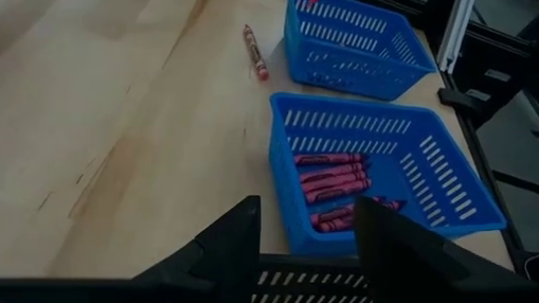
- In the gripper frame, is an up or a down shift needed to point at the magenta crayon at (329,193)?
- down
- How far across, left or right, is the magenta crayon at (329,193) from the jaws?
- 2.9 centimeters to the right
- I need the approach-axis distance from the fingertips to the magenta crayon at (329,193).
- 14.6 centimeters
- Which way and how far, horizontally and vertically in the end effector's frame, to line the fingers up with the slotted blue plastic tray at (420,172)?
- 11.3 centimeters to the right, 6.2 centimeters down
